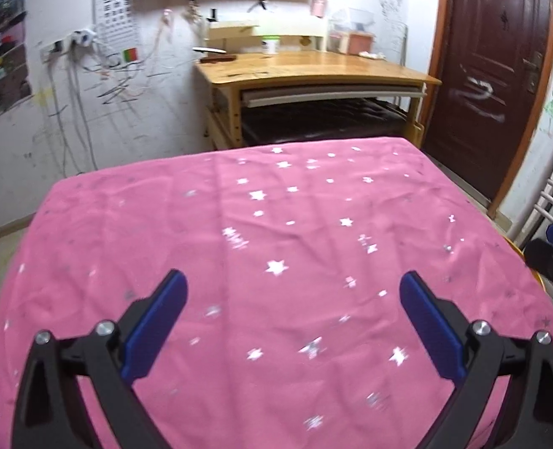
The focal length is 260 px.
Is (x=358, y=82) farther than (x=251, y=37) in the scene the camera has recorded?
No

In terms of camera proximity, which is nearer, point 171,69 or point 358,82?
point 358,82

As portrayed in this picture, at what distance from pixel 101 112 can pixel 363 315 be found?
1534 millimetres

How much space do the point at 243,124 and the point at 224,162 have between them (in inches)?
32.82

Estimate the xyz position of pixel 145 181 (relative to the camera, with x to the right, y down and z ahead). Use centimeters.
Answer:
(-16.6, -5.1, 29.5)

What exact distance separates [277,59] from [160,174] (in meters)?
1.009

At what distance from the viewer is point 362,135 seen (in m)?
1.120

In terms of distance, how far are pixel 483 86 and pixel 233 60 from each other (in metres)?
1.579

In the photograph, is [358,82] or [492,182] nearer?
[358,82]

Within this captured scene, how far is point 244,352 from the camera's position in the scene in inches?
6.16

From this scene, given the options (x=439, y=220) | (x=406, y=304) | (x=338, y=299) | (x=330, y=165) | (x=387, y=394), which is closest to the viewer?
(x=406, y=304)

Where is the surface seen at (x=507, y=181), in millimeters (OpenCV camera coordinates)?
(1463, -238, 1151)

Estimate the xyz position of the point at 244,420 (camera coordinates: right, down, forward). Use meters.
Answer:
(-0.021, 0.118, 0.122)

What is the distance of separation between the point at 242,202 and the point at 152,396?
0.659 feet

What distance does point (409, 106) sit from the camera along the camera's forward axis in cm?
118.0

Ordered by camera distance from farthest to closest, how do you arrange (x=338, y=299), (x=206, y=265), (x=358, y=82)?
(x=358, y=82) > (x=206, y=265) > (x=338, y=299)

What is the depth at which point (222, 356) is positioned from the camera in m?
0.154

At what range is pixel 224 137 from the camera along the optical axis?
40.42 inches

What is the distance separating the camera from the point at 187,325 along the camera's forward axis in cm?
16.9

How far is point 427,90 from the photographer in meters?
1.492

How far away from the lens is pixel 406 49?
1.512m

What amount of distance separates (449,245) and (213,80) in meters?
0.764

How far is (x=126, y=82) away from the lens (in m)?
1.059
